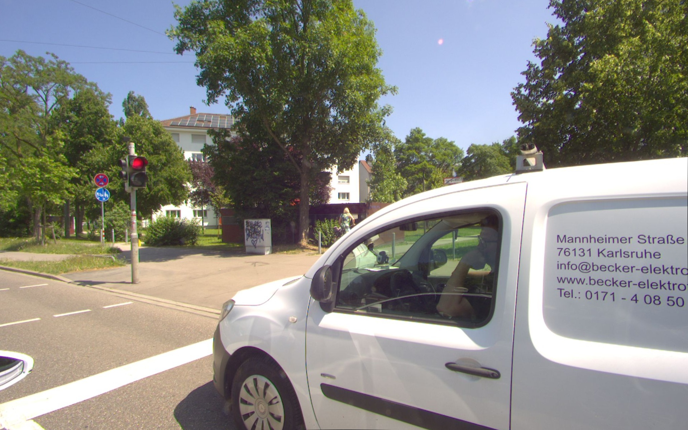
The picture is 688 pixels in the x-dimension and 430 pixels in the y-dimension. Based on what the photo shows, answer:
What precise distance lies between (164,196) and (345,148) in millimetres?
20349

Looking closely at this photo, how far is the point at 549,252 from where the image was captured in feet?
4.80

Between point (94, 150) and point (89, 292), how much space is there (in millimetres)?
30111

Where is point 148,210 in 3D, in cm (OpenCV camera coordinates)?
(-1671, -87, 2997)

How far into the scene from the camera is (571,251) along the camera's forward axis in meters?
1.46

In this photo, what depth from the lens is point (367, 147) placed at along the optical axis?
19.2 metres

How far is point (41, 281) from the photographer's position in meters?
9.24

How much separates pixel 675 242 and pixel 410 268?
211 cm

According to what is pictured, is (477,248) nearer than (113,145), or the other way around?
(477,248)

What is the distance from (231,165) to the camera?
1601 centimetres

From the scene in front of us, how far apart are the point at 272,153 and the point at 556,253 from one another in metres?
15.1

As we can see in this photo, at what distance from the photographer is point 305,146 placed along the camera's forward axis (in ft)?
52.9

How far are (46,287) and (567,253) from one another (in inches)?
415

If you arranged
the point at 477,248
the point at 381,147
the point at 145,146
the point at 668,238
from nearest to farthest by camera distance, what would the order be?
the point at 668,238, the point at 477,248, the point at 381,147, the point at 145,146

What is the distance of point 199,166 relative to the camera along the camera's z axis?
1472 inches

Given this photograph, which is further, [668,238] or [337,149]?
[337,149]

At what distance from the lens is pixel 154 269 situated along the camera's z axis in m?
10.5

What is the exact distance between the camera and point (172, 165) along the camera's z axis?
98.9ft

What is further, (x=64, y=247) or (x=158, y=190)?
(x=158, y=190)

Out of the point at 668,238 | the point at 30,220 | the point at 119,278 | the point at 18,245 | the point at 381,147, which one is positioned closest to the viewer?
the point at 668,238

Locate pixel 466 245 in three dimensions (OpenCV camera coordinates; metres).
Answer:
(0.59, 0.11, 1.70)

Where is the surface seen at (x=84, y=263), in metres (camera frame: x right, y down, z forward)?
(-8.16, 1.28, 11.04)

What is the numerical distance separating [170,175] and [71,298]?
80.0 ft
